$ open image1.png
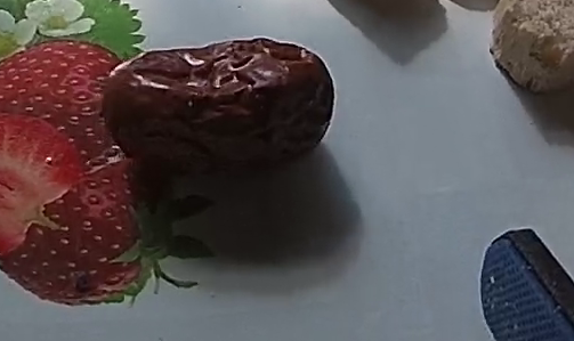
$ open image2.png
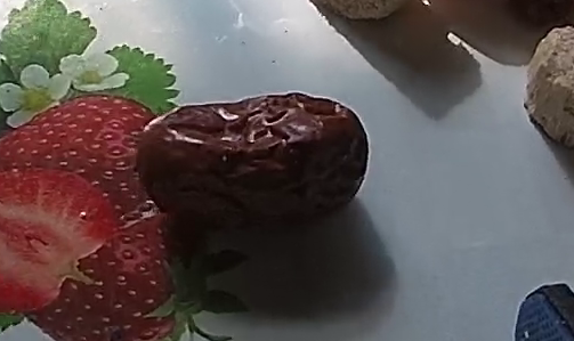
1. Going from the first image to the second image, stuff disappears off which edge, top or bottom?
bottom
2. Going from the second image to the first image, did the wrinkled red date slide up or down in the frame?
up
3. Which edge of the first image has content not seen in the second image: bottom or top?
bottom
